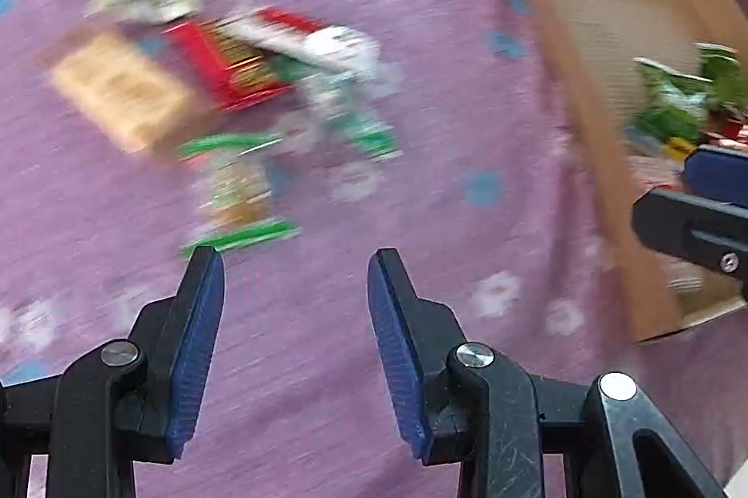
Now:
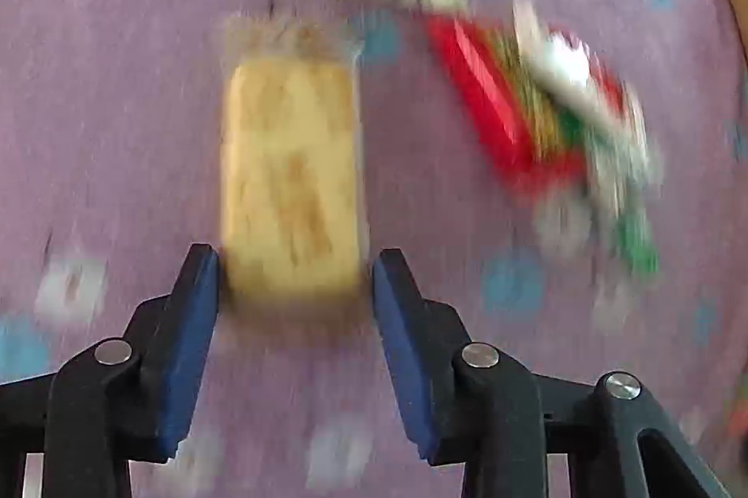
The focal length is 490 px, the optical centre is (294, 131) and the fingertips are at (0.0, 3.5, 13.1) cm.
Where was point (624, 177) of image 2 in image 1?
[334, 87]
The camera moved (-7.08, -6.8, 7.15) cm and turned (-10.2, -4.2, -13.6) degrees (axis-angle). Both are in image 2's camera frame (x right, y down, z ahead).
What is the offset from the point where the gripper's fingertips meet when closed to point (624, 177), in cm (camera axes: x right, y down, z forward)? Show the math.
Match in image 1: (334, 87)
Lens distortion: too large to triangulate
Estimated depth ≈ 13.8 cm
Right of the camera ≈ 11.2 cm
Down from the camera ≈ 1.6 cm
Offset = (right, down, depth) - fingertips = (11.2, 1.6, 13.8) - (0.0, 3.5, 13.1) = (11.2, -1.9, 0.7) cm
Between the fingers? no
